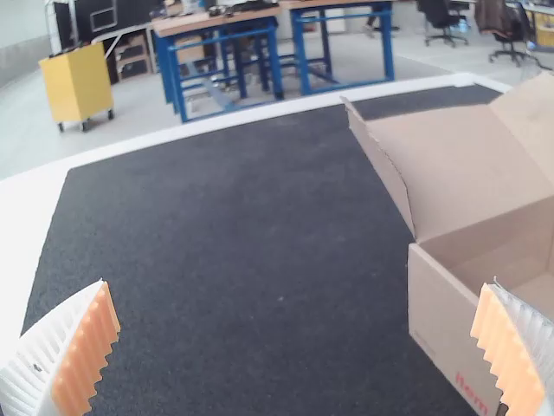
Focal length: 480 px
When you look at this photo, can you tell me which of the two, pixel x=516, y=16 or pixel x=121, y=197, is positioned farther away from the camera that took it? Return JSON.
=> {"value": "pixel x=516, y=16"}
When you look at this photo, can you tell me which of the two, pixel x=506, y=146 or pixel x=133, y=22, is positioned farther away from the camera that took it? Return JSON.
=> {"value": "pixel x=133, y=22"}
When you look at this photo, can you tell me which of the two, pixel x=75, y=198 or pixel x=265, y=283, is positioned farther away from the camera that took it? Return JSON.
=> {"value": "pixel x=75, y=198"}
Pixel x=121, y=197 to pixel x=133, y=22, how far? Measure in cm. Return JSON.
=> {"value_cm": 638.5}
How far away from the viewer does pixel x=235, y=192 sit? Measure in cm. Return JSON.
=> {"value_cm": 67.7}
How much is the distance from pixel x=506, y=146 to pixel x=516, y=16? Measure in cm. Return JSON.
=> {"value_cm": 586.3}
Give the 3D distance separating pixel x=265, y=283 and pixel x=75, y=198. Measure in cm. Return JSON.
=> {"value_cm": 45.1}
